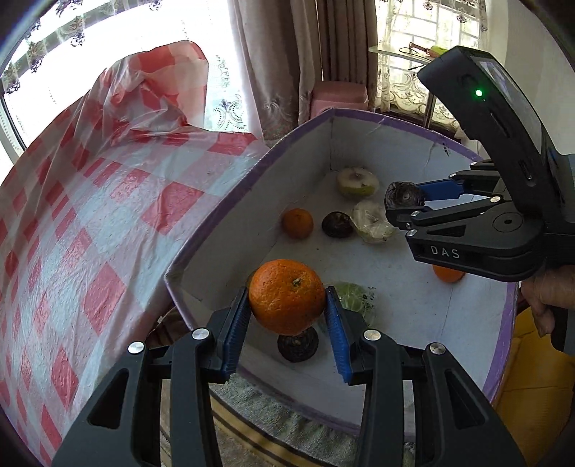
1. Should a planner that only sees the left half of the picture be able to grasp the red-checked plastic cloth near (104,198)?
yes
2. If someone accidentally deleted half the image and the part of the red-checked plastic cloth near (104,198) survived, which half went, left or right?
right
